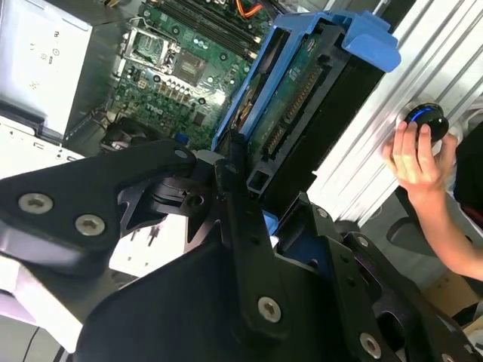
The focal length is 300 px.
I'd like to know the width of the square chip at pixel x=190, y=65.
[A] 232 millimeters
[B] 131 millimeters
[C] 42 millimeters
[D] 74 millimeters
[C] 42 millimeters
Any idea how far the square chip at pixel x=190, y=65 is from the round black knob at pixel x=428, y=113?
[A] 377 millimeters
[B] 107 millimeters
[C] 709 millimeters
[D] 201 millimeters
[A] 377 millimeters
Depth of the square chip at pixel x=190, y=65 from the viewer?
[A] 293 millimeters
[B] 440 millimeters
[B] 440 millimeters
